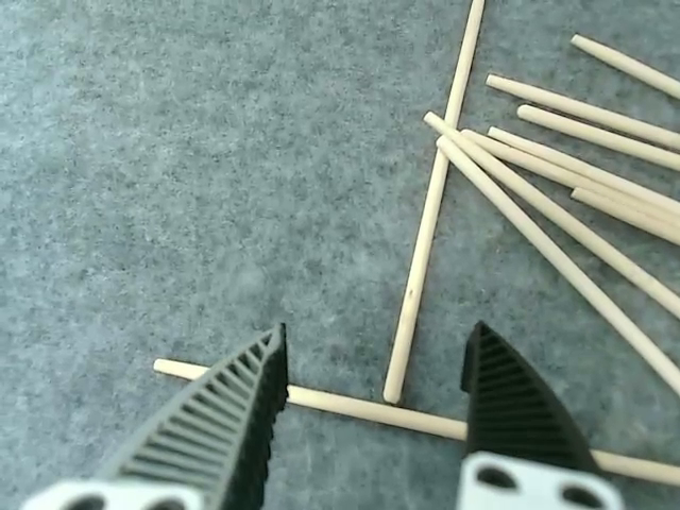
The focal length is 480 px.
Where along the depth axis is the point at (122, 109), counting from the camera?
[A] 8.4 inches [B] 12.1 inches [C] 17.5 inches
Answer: A
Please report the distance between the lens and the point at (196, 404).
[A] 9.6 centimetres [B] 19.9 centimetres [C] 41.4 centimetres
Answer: A
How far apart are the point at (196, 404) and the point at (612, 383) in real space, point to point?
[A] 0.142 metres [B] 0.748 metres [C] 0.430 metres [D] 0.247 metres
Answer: A
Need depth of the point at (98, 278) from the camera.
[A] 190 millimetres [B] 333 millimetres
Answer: A
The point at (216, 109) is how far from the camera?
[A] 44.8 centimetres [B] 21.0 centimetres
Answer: B
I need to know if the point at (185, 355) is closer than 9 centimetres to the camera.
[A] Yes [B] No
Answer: B
